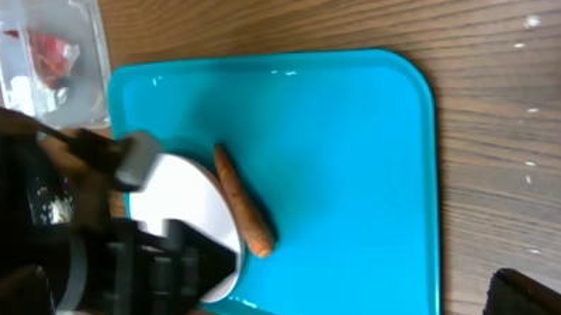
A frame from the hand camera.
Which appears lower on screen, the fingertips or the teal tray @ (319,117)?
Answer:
The fingertips.
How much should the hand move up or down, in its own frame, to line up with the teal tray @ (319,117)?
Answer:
9.6 centimeters down.
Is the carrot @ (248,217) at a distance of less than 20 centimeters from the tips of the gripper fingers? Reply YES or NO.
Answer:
NO.
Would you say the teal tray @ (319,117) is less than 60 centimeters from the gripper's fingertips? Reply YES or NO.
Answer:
YES.
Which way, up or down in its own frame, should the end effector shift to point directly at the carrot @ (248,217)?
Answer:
Down.
